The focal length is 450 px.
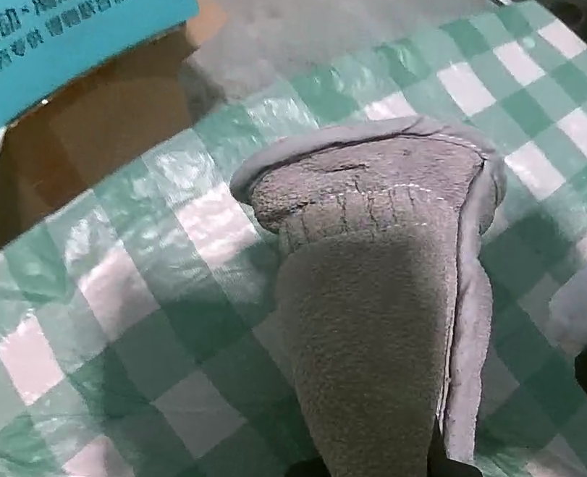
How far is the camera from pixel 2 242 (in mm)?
426

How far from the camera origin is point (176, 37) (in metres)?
0.423

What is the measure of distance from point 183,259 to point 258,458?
9.9 centimetres

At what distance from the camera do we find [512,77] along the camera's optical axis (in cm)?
27.0

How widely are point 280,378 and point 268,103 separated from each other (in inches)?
5.64

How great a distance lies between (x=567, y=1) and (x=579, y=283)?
1077mm

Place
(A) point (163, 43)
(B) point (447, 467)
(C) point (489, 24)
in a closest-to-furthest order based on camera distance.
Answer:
(B) point (447, 467) < (C) point (489, 24) < (A) point (163, 43)

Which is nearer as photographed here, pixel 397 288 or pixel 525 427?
pixel 397 288

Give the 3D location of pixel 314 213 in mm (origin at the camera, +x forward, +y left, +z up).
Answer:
(109, -5, 6)

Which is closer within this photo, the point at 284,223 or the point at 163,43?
the point at 284,223

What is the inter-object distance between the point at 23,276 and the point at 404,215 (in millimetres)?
187

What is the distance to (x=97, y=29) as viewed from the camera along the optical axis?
1.086 ft

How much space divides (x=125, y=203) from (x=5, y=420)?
4.85 inches

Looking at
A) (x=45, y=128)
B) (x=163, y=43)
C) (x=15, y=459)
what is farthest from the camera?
(x=163, y=43)

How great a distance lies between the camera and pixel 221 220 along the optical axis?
0.718 feet

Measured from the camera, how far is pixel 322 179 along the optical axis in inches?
4.39

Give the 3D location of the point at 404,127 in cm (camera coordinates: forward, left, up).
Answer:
(11.6, -2.9, 3.1)

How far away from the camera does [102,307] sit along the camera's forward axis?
19.8 cm

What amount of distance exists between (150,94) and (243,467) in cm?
41.0

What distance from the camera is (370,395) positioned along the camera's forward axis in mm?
85

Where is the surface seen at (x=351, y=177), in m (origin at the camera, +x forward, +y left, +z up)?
(0.112, -0.014, 0.016)

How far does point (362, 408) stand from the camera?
8.4 cm
